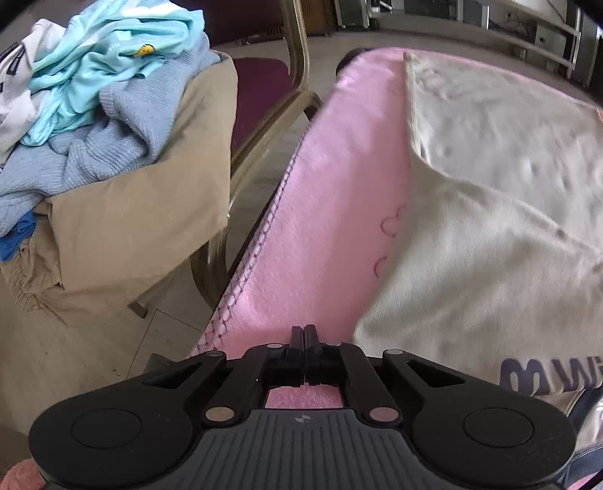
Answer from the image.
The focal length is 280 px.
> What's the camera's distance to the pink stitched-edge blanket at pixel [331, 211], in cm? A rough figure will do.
It's about 21 centimetres away.
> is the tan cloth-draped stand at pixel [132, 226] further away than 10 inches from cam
No.
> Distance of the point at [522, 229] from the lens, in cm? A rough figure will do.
17 centimetres or so.
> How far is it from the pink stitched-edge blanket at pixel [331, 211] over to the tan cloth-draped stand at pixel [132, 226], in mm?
I get 143 millimetres.
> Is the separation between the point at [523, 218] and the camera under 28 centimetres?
Yes.
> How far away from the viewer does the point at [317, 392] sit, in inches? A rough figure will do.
6 inches from the camera.
